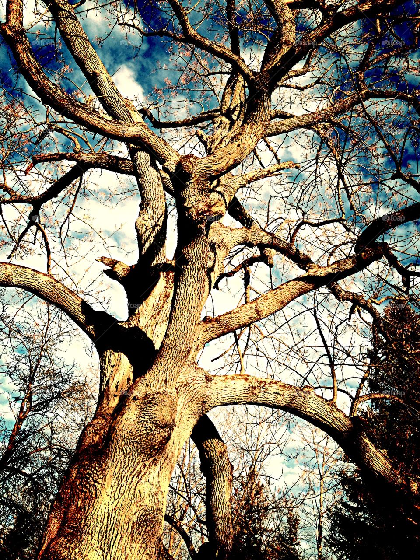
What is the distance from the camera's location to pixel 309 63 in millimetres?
5215

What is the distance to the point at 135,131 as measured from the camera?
3.27 metres

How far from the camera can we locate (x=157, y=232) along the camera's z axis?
394 cm

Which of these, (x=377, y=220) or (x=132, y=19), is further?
(x=132, y=19)

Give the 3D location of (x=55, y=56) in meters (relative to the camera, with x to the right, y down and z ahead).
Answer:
(-1.50, -2.18, 3.62)

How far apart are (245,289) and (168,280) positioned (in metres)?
1.19

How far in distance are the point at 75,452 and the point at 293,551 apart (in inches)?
301

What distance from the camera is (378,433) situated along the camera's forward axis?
7.55 m

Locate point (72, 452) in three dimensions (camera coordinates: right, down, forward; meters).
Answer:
(-1.84, 2.31, 4.97)

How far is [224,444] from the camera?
3691 millimetres

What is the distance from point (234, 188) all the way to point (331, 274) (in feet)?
4.26

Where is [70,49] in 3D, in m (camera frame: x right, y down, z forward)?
(-1.43, -2.37, 3.81)

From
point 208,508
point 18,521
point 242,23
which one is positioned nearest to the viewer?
point 208,508

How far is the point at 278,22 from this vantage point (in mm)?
3693

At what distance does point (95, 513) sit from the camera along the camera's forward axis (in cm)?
226

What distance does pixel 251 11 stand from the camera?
14.9 ft

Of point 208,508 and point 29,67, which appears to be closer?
point 29,67

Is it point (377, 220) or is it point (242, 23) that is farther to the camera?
point (242, 23)

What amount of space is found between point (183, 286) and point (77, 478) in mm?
1562

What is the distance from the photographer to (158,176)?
419 cm

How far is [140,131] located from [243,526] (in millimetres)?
6469

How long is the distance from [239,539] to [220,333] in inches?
190

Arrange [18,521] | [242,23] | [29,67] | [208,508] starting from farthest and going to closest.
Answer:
[18,521]
[242,23]
[208,508]
[29,67]
